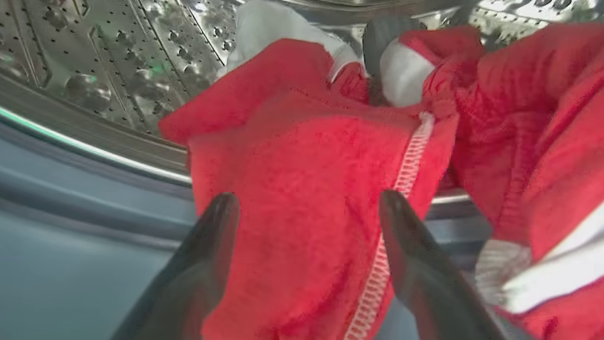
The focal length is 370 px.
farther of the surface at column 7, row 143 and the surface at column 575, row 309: The surface at column 7, row 143.
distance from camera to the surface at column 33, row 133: 5.8 inches.
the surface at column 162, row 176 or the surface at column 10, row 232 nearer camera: The surface at column 10, row 232.
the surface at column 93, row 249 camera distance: 5.6 inches.
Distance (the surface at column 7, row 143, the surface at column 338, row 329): 5.6 inches.
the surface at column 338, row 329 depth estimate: 5.2 inches.
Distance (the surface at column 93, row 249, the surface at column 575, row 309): 6.6 inches.
